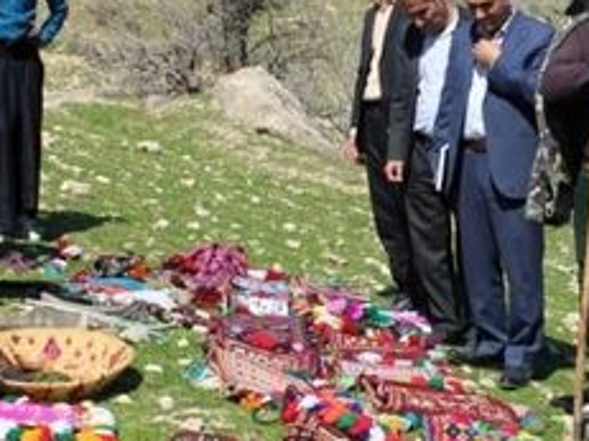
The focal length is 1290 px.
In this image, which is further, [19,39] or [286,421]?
[19,39]

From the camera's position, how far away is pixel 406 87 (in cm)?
794

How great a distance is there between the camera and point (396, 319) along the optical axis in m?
8.29

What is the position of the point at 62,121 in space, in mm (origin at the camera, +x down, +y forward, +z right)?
(-1191, 15860, -2759)

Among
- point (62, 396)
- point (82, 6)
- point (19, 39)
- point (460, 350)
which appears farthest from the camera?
point (82, 6)

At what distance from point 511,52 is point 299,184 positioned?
7639 mm

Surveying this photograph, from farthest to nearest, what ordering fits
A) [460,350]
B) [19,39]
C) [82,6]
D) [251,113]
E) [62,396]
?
1. [82,6]
2. [251,113]
3. [19,39]
4. [460,350]
5. [62,396]

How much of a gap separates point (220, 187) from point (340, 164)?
3.34 metres

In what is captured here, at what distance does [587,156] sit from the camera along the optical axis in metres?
6.40

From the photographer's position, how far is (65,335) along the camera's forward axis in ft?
22.1

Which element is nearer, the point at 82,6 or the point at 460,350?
the point at 460,350

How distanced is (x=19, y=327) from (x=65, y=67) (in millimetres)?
13438

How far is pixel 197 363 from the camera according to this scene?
701 centimetres

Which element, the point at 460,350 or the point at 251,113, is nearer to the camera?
the point at 460,350

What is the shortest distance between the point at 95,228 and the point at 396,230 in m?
2.89

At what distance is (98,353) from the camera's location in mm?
6632

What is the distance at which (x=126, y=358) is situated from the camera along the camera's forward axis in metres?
6.48

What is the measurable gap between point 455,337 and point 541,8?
3546cm

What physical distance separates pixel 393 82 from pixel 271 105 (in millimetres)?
9289

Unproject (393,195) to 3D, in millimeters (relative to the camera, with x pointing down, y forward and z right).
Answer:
(-170, 8529, 660)

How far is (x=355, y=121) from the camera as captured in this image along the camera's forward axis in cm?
881

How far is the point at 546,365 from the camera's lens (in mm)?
8002

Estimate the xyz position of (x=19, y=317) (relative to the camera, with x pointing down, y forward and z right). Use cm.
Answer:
(54, 744, -153)
